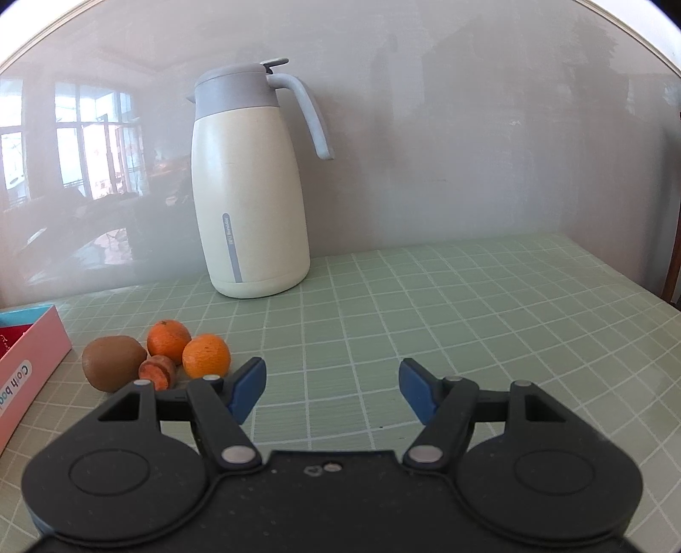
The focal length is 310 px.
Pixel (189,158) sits 40.8 cm from the camera.
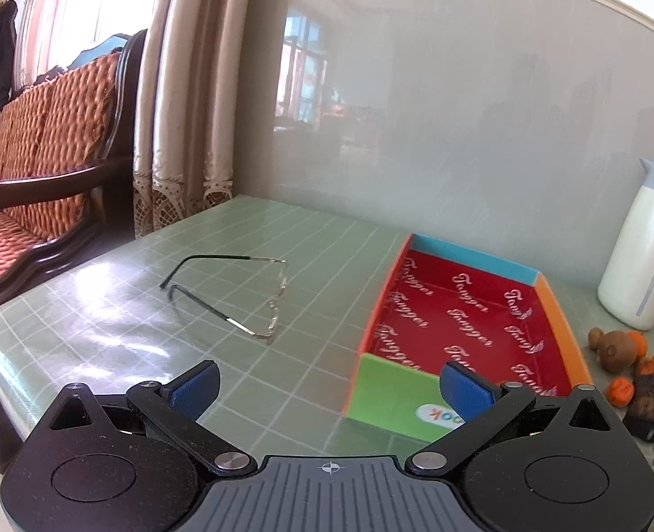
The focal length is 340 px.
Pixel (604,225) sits 44.6 cm from the camera.
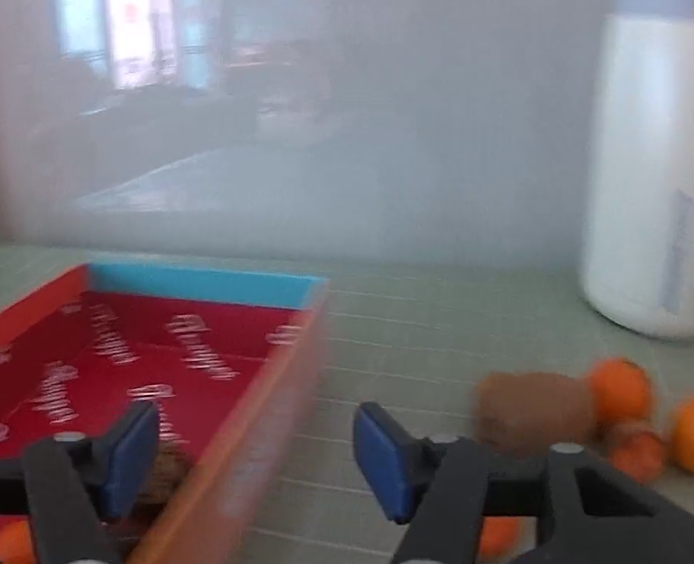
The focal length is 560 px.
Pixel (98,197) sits 59.4 cm from the camera.
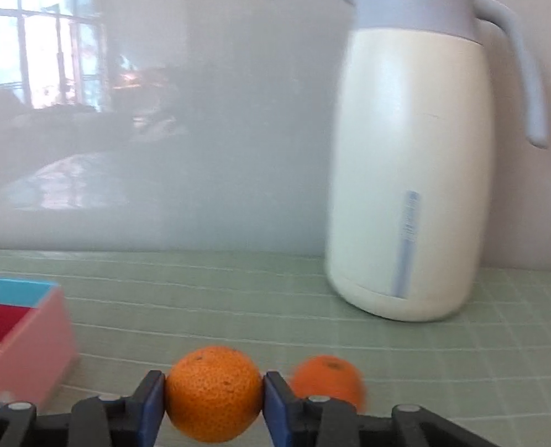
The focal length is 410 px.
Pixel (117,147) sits 42.4 cm from the camera.
